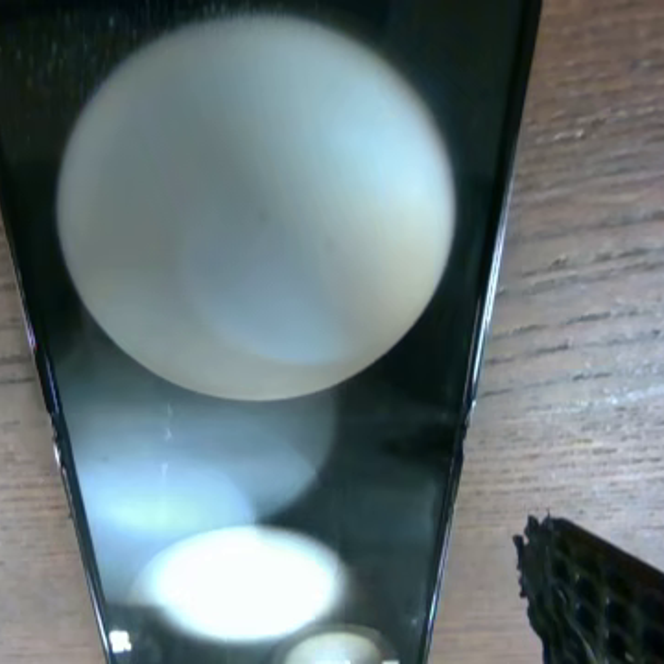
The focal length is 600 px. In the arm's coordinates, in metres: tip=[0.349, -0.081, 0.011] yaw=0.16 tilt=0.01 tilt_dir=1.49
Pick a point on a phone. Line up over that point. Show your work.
Phone: at (262, 508)
Going straight down, the gripper lands at: (253, 469)
Error right in the image ≈ 0.001 m
Error up in the image ≈ -0.010 m
Image right, in the arm's axes = (cos(yaw), sin(yaw)) = (cos(0.16), sin(0.16)) = (0.987, 0.159)
Image up, in the arm's axes = (-sin(yaw), cos(yaw)) = (-0.159, 0.987)
Move = error right × image right + error up × image up = 0.001 × (0.987, 0.159) + (-0.010) × (-0.159, 0.987) = (0.003, -0.010) m
Target = tip + move = (0.349, -0.081) + (0.003, -0.010) = (0.352, -0.091) m
Distance to move = √(0.003² + (-0.010)²) = 0.010 m
Lined up already (within 0.02 m)? 0.010 < 0.02, so yes
